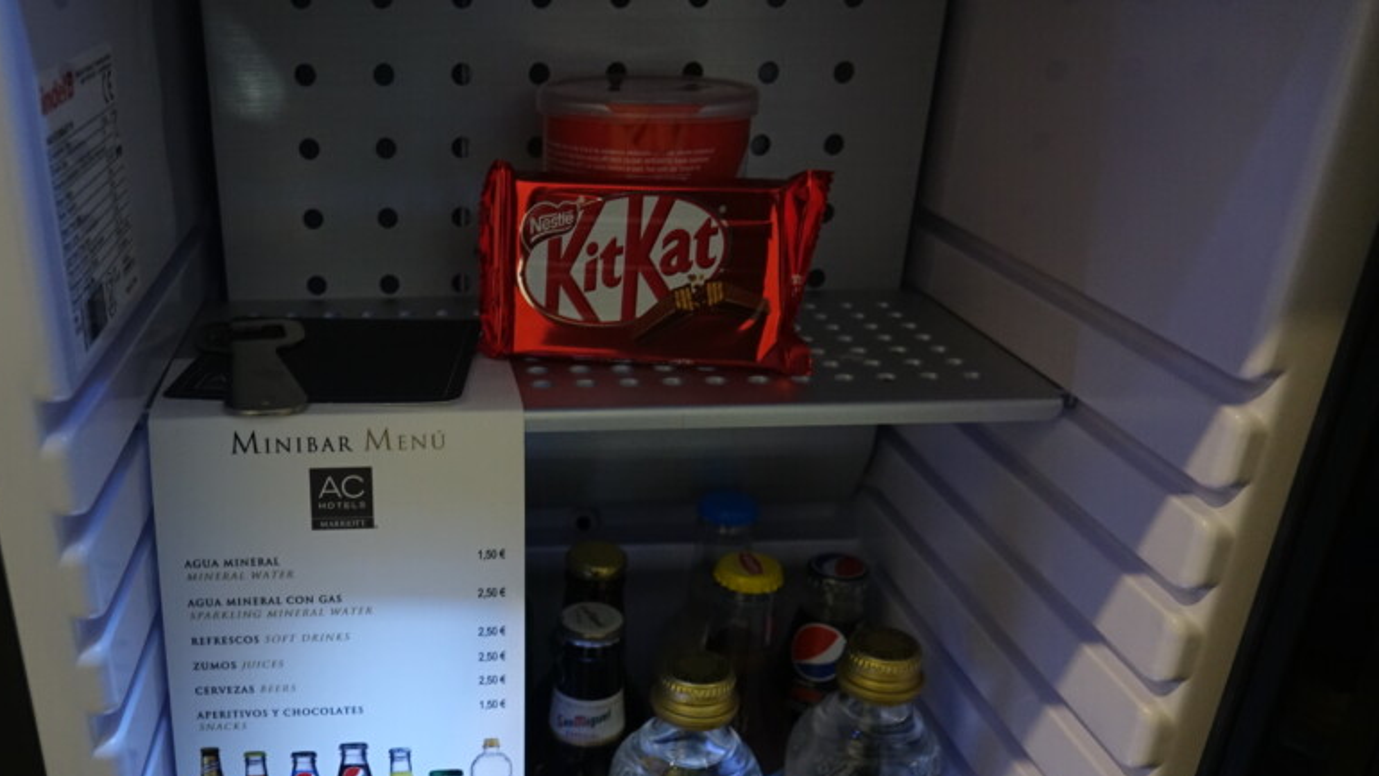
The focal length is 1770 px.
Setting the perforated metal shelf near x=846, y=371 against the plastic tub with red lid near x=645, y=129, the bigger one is the perforated metal shelf.
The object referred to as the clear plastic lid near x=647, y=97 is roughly 8.5 cm long.
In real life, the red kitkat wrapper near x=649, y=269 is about 12.6 cm long.
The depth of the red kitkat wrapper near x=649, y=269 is 68.1 cm.
